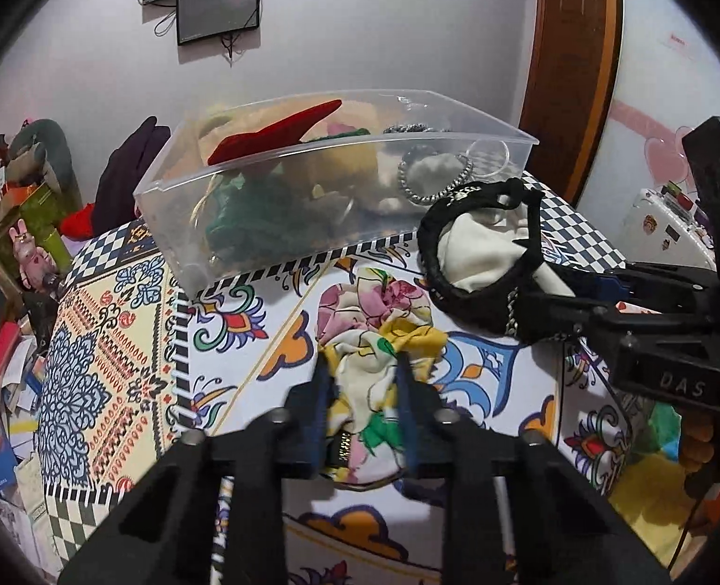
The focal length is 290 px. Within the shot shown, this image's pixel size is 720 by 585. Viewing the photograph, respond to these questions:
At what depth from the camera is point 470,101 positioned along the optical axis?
159.3 cm

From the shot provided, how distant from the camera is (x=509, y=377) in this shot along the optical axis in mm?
125

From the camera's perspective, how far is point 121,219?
0.530 m

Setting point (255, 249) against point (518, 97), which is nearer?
point (255, 249)

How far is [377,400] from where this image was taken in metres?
0.099

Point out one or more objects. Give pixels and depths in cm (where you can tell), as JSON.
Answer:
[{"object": "clear plastic rectangular bin", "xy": [288, 183]}, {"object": "dark framed screen", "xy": [219, 14]}, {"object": "floral fabric scrunchie", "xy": [377, 327], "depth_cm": 12.2}]

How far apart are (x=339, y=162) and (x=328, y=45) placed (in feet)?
5.081

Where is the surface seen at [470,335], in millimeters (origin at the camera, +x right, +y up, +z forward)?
(58, -23, 141)

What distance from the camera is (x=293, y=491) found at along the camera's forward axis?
0.302 feet

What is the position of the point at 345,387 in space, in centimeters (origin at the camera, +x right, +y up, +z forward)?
(-0.5, -3.5, 10.3)

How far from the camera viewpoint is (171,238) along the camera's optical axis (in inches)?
4.85

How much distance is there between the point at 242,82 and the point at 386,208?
4.843 ft

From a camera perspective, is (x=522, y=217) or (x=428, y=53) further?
(x=428, y=53)

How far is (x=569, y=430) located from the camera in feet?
0.333

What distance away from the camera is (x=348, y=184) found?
0.145 metres

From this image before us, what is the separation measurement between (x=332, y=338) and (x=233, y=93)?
5.068 ft

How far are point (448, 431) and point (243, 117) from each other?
282 mm
